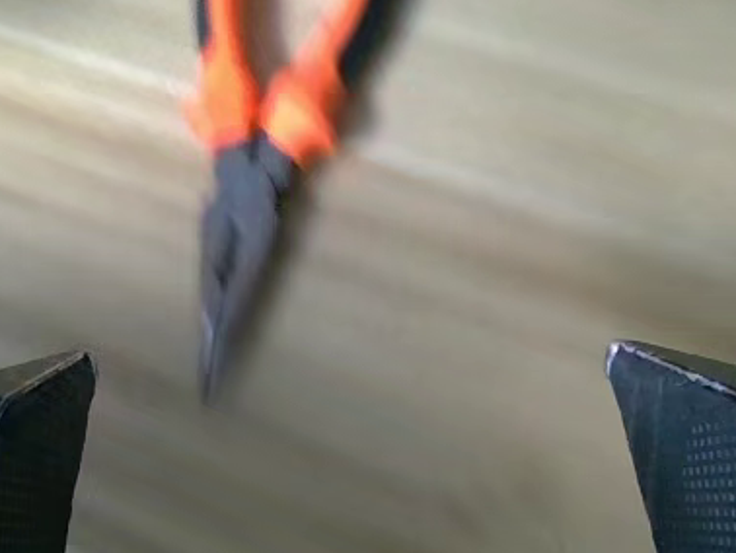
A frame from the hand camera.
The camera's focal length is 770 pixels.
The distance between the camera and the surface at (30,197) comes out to 22 cm.
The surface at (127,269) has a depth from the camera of 21 cm.
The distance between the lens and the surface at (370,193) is 20 cm.
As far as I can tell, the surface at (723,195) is 19 cm from the camera.
